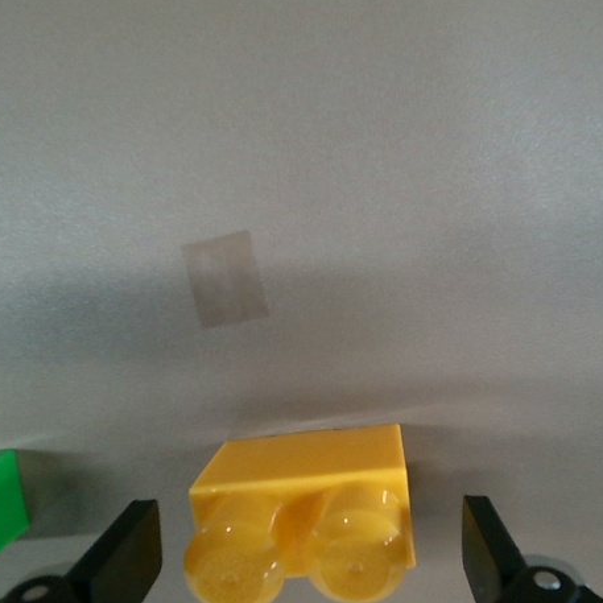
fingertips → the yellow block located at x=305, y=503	2 cm.
